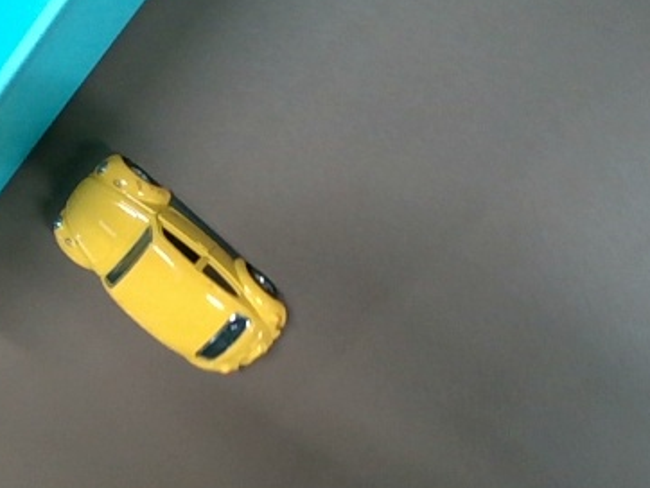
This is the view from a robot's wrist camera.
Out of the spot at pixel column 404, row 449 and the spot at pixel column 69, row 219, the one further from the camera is the spot at pixel column 404, row 449.
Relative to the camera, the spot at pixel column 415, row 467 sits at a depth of 33.0 cm.
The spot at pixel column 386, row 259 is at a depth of 30.5 cm.
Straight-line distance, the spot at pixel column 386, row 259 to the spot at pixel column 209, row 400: 10.6 cm.
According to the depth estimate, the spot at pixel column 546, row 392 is 32.0 cm from the camera.
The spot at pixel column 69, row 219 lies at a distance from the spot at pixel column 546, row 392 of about 22.2 cm.
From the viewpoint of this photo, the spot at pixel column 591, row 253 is 30.5 cm away.
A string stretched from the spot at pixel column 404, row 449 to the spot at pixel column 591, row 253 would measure 11.9 cm.
